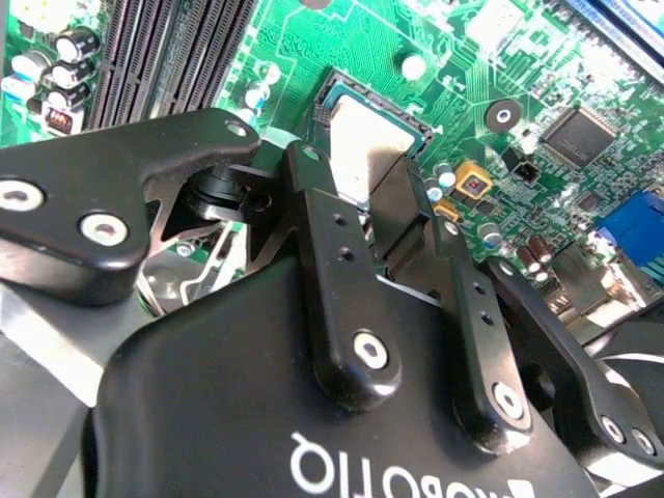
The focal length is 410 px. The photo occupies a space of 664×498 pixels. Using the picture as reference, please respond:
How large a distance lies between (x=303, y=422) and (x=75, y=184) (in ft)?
0.18

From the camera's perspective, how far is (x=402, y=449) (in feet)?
0.21

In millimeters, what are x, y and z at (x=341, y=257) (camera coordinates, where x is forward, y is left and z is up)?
(85, -3, -2)

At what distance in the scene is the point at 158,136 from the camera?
9.2 cm

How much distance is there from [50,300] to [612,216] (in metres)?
0.19

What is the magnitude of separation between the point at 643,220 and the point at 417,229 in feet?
0.31

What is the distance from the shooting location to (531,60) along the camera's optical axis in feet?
0.43

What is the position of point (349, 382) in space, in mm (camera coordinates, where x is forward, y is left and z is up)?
(63, -3, -21)

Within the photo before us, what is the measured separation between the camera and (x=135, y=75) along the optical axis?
132 mm

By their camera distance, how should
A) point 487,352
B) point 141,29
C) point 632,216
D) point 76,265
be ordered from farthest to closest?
point 632,216, point 141,29, point 487,352, point 76,265

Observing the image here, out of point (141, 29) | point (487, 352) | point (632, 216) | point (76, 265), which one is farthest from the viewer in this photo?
point (632, 216)

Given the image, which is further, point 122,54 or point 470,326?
point 122,54

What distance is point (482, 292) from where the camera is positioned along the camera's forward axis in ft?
0.33

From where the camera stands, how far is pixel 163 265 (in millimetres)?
208

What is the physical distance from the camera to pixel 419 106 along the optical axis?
142 mm

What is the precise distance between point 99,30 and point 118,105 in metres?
0.02

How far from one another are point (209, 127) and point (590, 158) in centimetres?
13.4

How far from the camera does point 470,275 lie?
10.3cm

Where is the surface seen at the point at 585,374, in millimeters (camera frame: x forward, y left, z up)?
(100, -63, -31)

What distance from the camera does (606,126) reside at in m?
0.14

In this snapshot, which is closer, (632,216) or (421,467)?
(421,467)

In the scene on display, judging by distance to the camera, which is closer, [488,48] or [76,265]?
[76,265]

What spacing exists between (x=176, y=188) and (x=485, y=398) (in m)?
0.08
